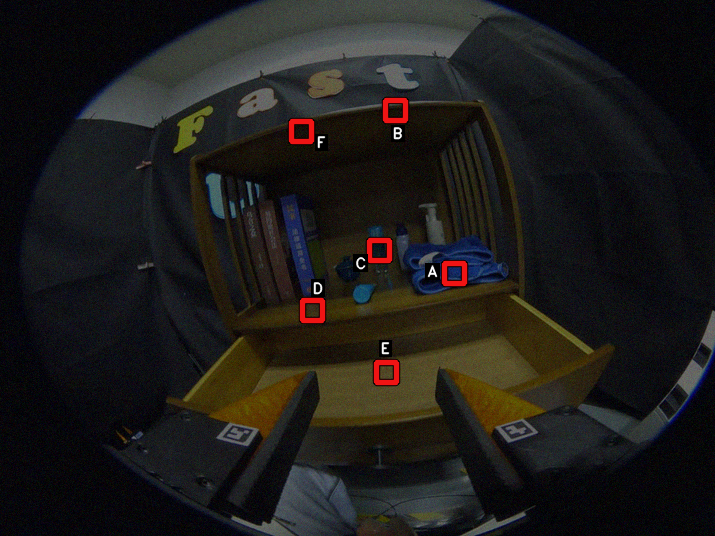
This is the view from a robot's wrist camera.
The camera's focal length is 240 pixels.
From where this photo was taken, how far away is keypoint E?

14.6 inches.

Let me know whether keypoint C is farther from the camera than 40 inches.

No.

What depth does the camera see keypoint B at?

12.5 inches.

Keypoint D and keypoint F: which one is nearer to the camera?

Keypoint F.

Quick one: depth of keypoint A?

15.6 inches.

